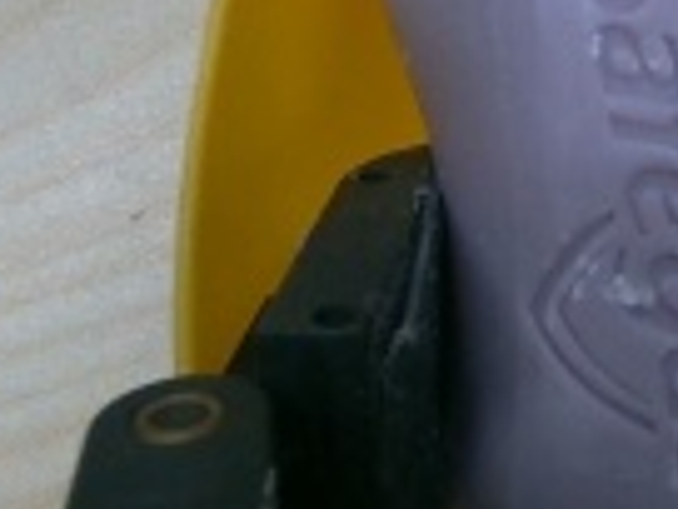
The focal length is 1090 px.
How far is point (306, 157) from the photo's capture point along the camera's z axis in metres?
0.09

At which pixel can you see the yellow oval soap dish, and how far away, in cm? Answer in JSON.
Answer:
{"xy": [271, 22], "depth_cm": 9.8}

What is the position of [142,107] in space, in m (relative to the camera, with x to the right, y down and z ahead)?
(-0.025, -0.020, 0.152)

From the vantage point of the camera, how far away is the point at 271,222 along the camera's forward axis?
9.2 centimetres

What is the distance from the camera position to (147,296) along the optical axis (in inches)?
5.89

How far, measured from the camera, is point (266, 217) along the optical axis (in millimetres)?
91

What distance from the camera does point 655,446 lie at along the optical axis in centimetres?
7.2

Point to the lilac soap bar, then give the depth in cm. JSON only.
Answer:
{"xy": [675, 52], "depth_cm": 7.2}

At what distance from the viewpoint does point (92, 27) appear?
15.4 centimetres

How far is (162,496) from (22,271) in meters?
0.10

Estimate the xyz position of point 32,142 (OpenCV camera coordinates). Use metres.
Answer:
(-0.039, -0.015, 0.154)

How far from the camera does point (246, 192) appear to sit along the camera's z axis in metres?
0.09

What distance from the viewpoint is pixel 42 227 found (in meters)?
0.15
